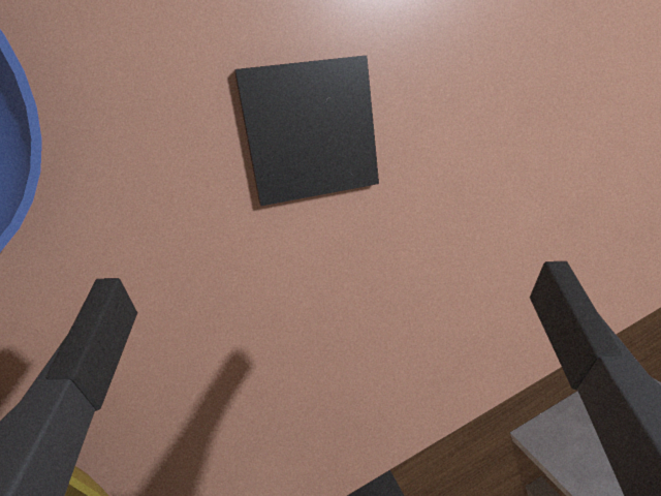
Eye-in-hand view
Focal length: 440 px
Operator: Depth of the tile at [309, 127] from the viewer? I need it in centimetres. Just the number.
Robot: 19.1
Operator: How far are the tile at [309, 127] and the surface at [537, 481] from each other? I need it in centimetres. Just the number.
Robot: 176.7
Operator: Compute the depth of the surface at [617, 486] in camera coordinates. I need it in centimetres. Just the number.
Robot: 116.7
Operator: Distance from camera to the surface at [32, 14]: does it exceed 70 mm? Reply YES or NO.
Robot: YES
